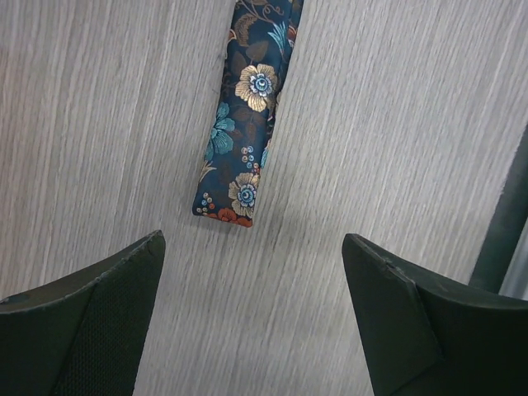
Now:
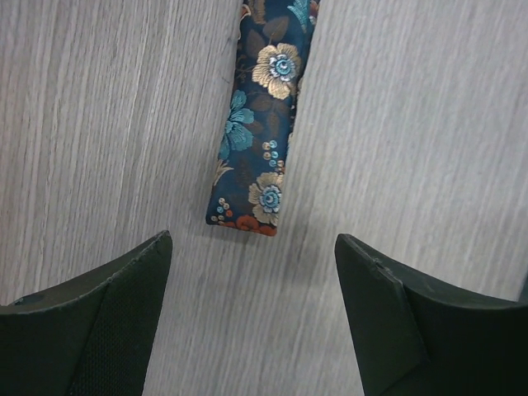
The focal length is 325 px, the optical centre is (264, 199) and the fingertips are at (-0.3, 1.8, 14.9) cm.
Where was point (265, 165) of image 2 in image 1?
[243, 167]
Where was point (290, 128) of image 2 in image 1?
[268, 135]
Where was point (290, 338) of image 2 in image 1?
[265, 318]
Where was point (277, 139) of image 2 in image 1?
[254, 145]
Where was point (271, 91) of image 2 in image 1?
[250, 105]
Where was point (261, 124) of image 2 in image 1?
[241, 132]
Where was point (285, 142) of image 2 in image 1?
[261, 147]
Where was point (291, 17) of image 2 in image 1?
[270, 42]
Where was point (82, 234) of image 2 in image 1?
[86, 220]
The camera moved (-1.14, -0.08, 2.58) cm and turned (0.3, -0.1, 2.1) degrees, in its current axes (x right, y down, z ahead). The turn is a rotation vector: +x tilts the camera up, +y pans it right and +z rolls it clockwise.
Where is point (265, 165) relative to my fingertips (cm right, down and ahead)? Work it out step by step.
Same point in image 1: (243, 167)
Lens distortion: small
Corrected for the turn = (243, 167) rotated by (-0.3, 0.1, -2.1) degrees = (242, 170)
Disparity in x = 242 - 265 = -23 px
Pixels from centre = 242 - 264 = -22 px
Depth = (focal length * move right - pixels from centre * move ahead) / disparity = (325 * (-1.14) - (-22) * 2.58) / (-23) = (-370.5 - (-56.76)) / (-23) = -313.74 / (-23) = 13.6 cm
Right of the camera = (x - centre x) * depth / focal length = (265 - 264) * 13.6 / 325 = 0.0 cm
Down from the camera = (y - centre y) * depth / focal length = (165 - 199) * 13.6 / 325 = -1.4 cm
From the fingertips = (right, down, depth) - fingertips = (0.0, -1.4, 13.6) - (-0.3, 1.8, 14.9) = (0.3, -3.2, -1.3) cm
Between the fingers? no
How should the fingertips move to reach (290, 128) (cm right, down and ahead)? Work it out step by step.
Same point in image 1: (268, 135)
Lens distortion: small
Corrected for the turn = (268, 135) rotated by (-0.3, 0.1, -2.1) degrees = (266, 137)
Disparity in x = 266 - 290 = -24 px
Pixels from centre = 266 - 264 = 2 px
Depth = (focal length * move right - pixels from centre * move ahead) / disparity = (325 * (-1.14) - 2 * 2.58) / (-24) = (-370.5 - 5.16) / (-24) = -375.66 / (-24) = 15.7 cm
Right of the camera = (x - centre x) * depth / focal length = (290 - 264) * 15.7 / 325 = 1.3 cm
Down from the camera = (y - centre y) * depth / focal length = (128 - 199) * 15.7 / 325 = -3.4 cm
From the fingertips = (right, down, depth) - fingertips = (1.3, -3.4, 15.7) - (-0.3, 1.8, 14.9) = (1.6, -5.2, 0.8) cm
Between the fingers? no
